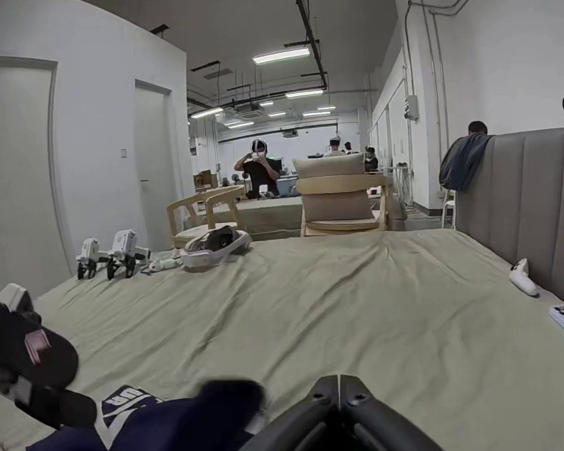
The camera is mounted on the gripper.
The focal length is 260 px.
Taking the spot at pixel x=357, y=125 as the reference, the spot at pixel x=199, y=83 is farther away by 1.61 meters.
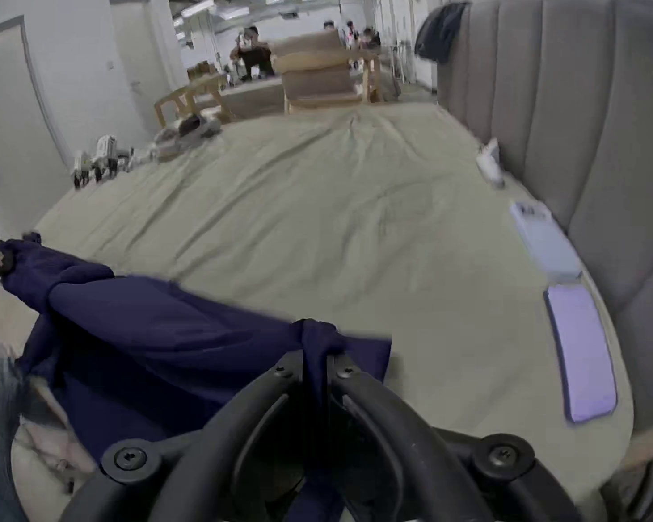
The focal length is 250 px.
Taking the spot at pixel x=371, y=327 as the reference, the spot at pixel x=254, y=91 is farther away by 1.46 meters.
